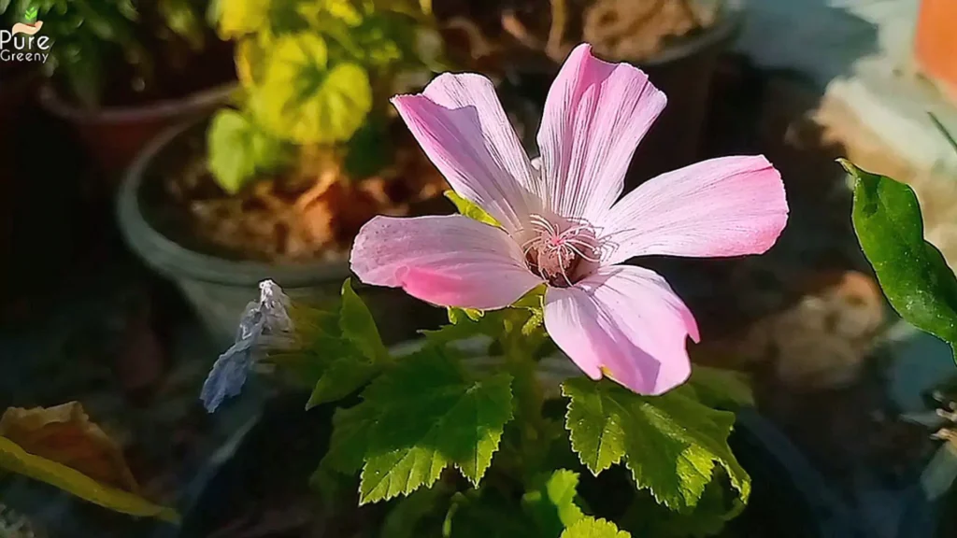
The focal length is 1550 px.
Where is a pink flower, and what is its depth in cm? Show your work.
Pixel: (569, 218)
Edges: (370, 221), (761, 252)
Apparent size = sqrt((761 - 370)**2 + (252 - 221)**2) = 392 px
Real size ~ 7.2 cm
Depth = focal length * real size / apparent size = 1550 * 7.2 / 392 = 28.5 cm
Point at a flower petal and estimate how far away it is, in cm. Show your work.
Pixel: (442, 261)
Edges: (354, 246), (540, 278)
Apparent size = sqrt((540 - 354)**2 + (278 - 246)**2) = 189 px
Real size ~ 3.3 cm
Depth = focal length * real size / apparent size = 1550 * 3.3 / 189 = 27.1 cm
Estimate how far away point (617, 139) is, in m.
0.294
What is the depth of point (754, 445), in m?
0.344
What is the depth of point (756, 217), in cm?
27.4
